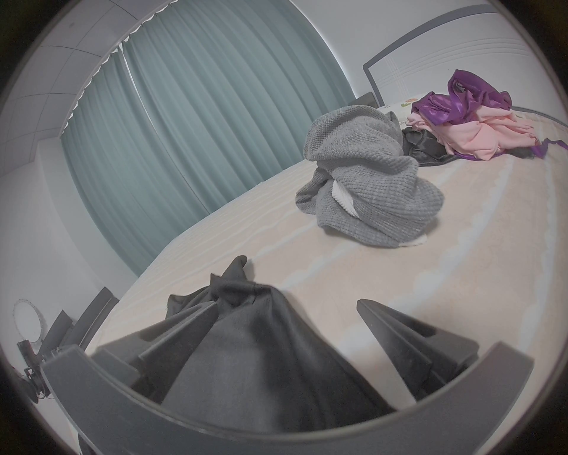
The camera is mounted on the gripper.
the spot at (315, 361) z-depth ... 64 mm
the spot at (322, 285) z-depth ... 120 mm
the spot at (266, 99) z-depth ... 1004 mm
the spot at (376, 212) z-depth ... 110 mm
